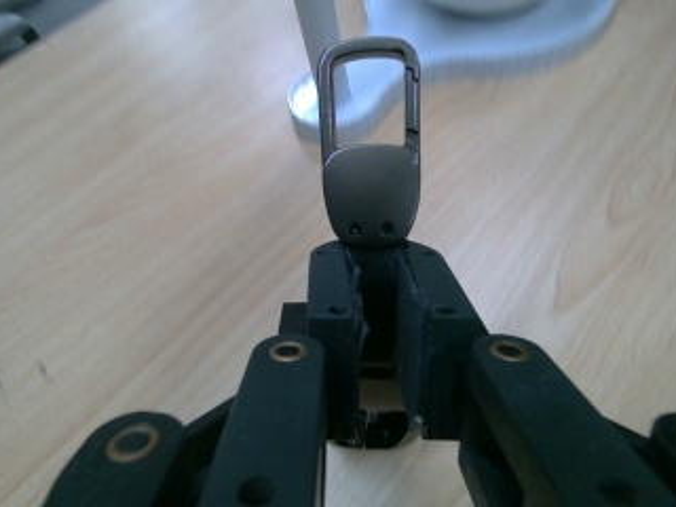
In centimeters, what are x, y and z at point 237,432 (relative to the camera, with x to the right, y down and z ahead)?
(-1.2, 2.2, 5.6)

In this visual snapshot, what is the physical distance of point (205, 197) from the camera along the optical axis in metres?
0.27

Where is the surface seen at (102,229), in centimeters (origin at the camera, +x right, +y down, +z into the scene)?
(-14.2, -1.5, 27.2)

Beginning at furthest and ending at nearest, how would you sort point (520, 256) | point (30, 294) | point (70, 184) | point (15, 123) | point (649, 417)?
1. point (15, 123)
2. point (70, 184)
3. point (30, 294)
4. point (520, 256)
5. point (649, 417)

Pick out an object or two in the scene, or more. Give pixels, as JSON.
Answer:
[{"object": "metal clip", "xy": [370, 195]}]

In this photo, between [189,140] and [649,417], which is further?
[189,140]

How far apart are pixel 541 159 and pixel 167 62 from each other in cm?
28.4

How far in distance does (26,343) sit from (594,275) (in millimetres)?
285

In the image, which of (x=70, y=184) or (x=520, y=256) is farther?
(x=70, y=184)

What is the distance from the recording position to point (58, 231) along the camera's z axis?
27.7 cm

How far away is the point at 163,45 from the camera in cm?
37.1

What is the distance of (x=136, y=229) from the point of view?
10.53 inches

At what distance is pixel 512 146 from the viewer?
0.843 feet

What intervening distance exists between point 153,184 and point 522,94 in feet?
0.77

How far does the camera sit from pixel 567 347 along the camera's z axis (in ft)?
0.64

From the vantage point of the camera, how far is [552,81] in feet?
0.92

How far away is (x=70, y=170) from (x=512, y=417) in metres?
0.33

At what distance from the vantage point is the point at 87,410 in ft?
0.70
